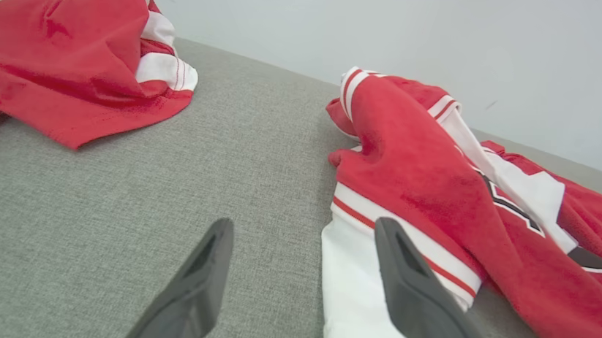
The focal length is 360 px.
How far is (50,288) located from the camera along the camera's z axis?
0.151m

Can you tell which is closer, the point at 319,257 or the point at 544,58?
the point at 319,257

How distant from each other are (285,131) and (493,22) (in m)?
0.431

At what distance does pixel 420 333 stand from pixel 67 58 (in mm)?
263

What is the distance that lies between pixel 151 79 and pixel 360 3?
0.384 metres

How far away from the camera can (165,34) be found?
0.317 metres

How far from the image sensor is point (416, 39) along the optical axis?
0.562 meters

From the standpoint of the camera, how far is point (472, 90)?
0.590 metres

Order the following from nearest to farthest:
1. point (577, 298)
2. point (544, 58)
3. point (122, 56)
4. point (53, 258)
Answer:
point (53, 258), point (577, 298), point (122, 56), point (544, 58)

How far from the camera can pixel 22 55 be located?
265 millimetres

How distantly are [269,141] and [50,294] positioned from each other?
0.163 meters

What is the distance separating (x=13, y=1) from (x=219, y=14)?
0.321 m

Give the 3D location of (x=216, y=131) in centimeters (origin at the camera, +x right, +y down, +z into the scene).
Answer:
(-6.2, -2.7, 26.2)

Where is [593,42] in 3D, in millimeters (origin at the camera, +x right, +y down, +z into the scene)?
(435, -189, 534)

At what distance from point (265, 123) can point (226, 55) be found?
17.1 cm

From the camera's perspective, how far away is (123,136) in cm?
23.3

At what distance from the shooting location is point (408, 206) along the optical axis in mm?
181

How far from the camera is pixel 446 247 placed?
0.182 metres

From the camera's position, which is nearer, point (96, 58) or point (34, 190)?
point (34, 190)

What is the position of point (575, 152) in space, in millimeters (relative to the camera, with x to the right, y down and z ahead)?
(475, -30, 618)

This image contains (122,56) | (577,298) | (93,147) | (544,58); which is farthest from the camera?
(544,58)

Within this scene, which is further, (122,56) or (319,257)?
(122,56)

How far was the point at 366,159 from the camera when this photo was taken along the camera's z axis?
19.8 cm
